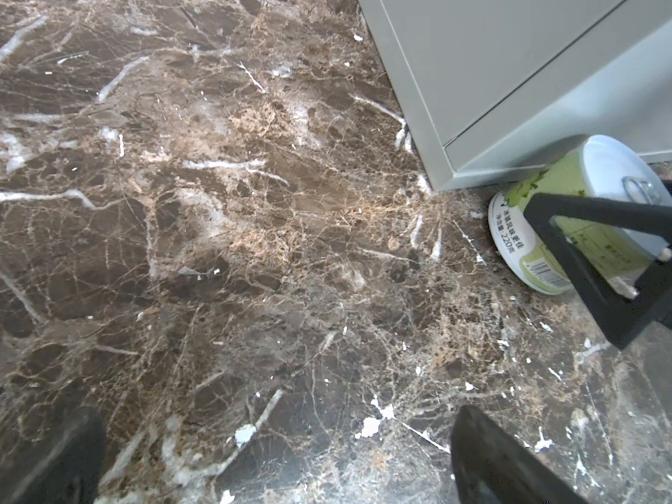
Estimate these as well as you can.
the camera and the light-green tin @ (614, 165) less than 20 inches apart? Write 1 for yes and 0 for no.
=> 1
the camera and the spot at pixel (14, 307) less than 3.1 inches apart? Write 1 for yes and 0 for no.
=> 0
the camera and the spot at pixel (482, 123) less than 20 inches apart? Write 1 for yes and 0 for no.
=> 1
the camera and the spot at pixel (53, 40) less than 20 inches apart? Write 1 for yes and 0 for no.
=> 1
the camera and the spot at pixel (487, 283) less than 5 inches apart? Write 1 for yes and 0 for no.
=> 0
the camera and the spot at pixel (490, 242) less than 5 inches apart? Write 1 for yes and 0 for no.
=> 0
